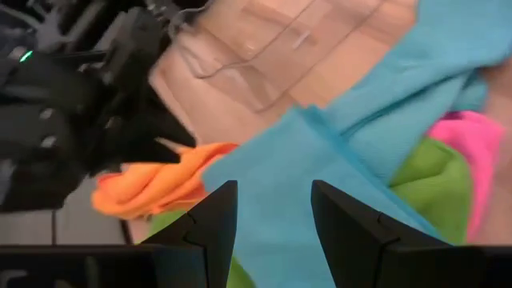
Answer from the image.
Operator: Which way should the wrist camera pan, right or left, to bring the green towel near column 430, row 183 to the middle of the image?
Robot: Right.
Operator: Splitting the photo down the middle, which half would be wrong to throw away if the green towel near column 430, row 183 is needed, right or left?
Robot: Right.
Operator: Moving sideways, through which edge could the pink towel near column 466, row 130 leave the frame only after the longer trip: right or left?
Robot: Left.
